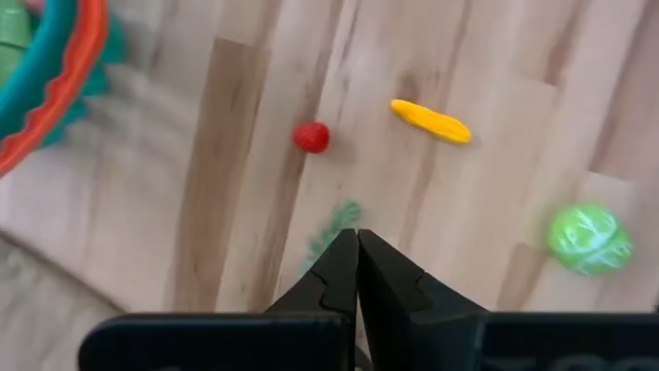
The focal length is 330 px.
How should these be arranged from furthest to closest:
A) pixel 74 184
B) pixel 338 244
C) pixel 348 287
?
pixel 74 184, pixel 338 244, pixel 348 287

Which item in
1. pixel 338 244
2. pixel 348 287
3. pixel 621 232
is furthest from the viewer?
pixel 621 232

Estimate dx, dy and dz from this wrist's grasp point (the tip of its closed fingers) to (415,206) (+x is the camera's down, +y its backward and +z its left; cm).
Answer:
(-0.4, -15.8, -5.7)

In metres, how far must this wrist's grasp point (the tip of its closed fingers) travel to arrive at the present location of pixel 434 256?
0.183

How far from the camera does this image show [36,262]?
0.887 ft

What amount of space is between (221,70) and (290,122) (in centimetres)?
6.6

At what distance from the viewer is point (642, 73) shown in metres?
0.258

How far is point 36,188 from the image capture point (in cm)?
26.2

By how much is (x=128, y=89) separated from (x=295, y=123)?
0.131 m

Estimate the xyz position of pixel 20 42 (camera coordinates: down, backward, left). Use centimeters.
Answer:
(-9.4, -21.4, 20.2)

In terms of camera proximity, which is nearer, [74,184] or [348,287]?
[348,287]

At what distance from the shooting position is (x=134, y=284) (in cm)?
27.5

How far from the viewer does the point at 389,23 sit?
251 millimetres

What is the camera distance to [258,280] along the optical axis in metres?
0.278

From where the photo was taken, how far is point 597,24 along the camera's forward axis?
0.253 metres

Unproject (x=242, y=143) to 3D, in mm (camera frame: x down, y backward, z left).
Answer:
(-35, -261, 70)

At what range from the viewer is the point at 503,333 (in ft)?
0.114

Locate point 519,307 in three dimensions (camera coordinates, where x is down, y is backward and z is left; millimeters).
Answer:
(101, -279, -158)

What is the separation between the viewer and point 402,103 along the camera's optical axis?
0.249 m

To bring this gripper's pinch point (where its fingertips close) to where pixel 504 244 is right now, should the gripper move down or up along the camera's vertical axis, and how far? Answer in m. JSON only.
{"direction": "down", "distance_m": 0.027}

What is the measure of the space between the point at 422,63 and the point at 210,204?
0.200 metres

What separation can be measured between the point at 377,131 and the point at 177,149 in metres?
0.160

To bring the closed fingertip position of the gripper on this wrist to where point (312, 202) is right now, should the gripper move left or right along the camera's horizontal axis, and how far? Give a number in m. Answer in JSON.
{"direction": "left", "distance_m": 0.026}

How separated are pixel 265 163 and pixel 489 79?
0.613 feet

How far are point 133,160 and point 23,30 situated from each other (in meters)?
0.103

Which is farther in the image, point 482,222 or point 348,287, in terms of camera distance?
point 482,222
